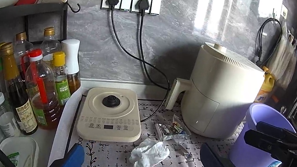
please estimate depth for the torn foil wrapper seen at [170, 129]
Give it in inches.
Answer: Approximately 15.8 inches.
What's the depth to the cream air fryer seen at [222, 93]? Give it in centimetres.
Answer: Approximately 32.9 centimetres.
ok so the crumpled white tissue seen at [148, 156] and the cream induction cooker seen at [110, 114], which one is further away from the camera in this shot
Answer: The cream induction cooker.
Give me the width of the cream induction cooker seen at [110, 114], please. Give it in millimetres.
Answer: Approximately 171 millimetres.
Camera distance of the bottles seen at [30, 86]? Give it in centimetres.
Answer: Approximately 26.8 centimetres.
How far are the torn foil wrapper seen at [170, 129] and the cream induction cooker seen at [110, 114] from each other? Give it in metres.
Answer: Approximately 0.175 metres.
